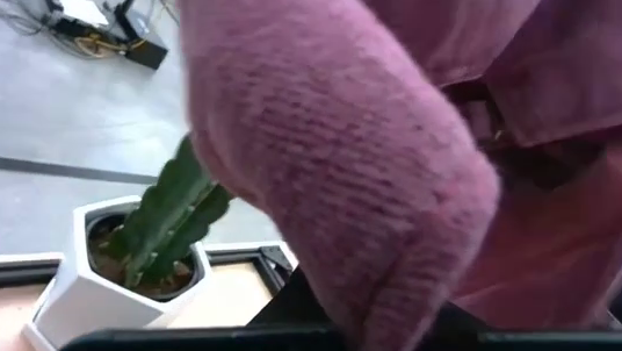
Measured from the camera, the white pot @ (67,292) is three hundred twenty millimetres away.
The estimated depth of the cloth @ (380,147) from the camera is sixty-two millimetres.
Taking depth into account, the cloth @ (380,147) and the white pot @ (67,292) are three hundred fifty-six millimetres apart.
The estimated distance from the point at (96,194) to the point at (212,216) is one thousand seven hundred fifty-one millimetres.
